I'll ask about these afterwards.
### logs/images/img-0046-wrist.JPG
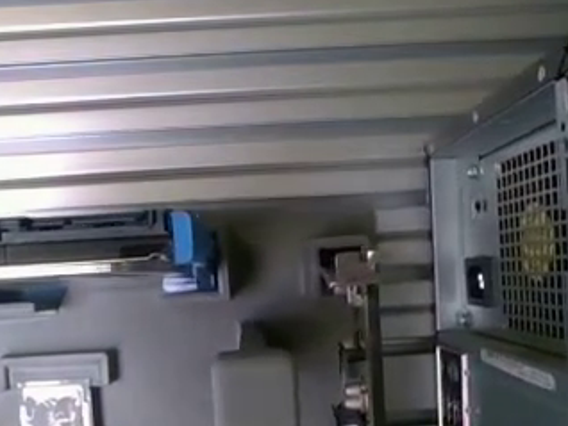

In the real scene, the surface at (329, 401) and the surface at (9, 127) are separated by 22.4 centimetres, point to point.
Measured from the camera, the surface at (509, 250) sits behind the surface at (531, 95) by 6.0 centimetres.
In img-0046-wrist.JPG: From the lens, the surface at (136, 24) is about 38.4 centimetres away.
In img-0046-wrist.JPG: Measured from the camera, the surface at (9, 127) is 37.6 centimetres away.
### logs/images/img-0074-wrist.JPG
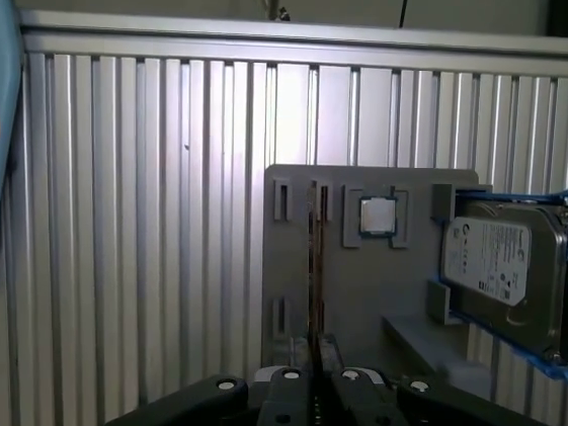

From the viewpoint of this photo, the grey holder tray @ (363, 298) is 37.9 centimetres away.
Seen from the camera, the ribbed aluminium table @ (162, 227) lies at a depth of 36.9 centimetres.
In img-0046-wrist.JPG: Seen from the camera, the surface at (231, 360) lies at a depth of 23.2 centimetres.
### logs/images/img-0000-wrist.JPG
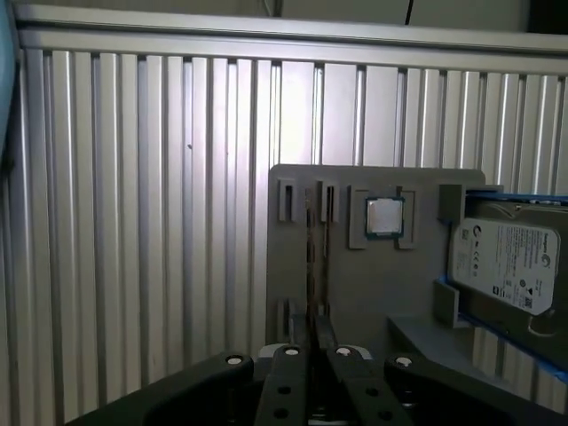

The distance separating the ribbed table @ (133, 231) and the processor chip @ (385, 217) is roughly 22.5 centimetres.
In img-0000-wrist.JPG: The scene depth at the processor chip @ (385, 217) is 31.1 centimetres.
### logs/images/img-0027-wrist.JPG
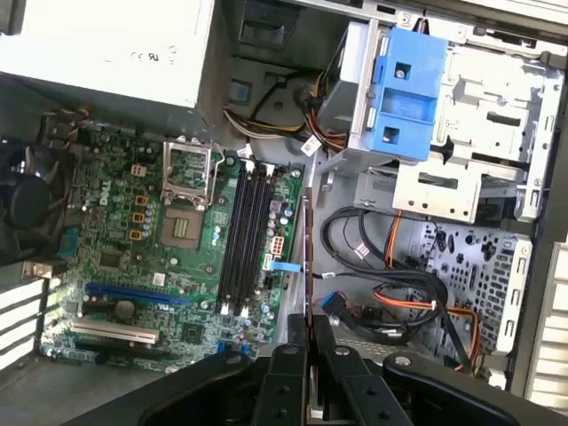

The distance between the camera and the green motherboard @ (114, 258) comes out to 37.3 centimetres.
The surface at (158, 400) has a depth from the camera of 8.5 centimetres.
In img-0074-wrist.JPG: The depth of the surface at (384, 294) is 38.0 centimetres.
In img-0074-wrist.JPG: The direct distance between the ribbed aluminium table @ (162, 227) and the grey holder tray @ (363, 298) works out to 20.0 centimetres.
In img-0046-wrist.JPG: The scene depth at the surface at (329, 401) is 36.3 centimetres.
